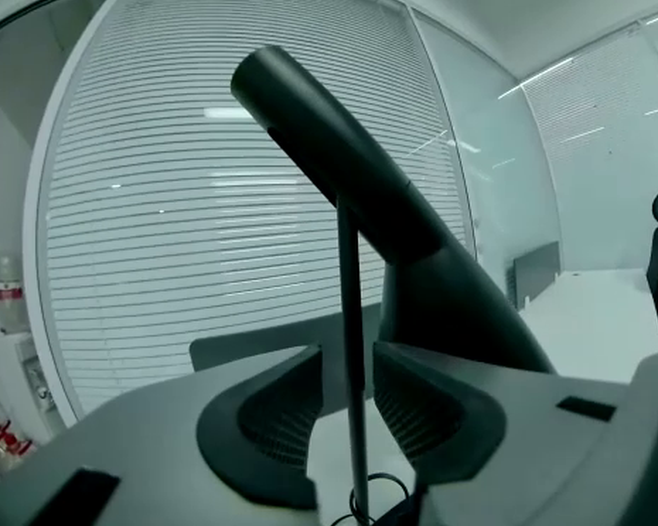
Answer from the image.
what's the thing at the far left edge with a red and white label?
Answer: a plastic bottle
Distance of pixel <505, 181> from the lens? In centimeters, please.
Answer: 77.3
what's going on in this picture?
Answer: a gripper with two dark ridged fingers is around a thin dark rod, with a thick black tube-shaped object behind it in a bright office with glass walls.
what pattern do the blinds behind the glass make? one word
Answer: stripes
